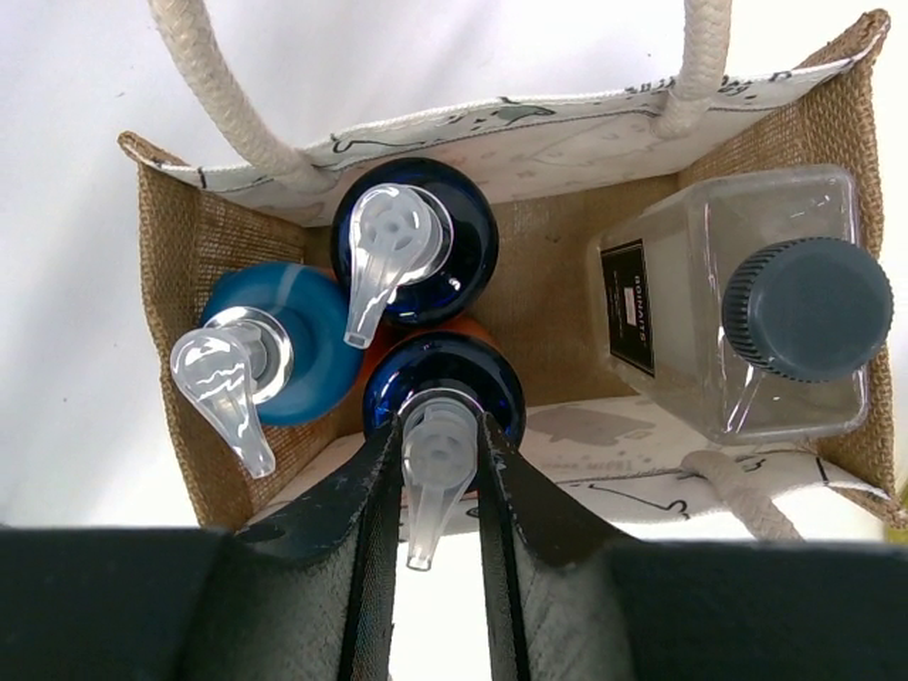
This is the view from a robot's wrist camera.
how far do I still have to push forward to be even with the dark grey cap 0.5 inches
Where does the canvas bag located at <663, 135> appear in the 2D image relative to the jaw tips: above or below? Above
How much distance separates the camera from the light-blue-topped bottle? 5.8 inches
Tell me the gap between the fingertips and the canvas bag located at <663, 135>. 4.3 inches
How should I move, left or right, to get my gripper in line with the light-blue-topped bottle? Left
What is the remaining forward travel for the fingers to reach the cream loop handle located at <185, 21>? 1.4 inches
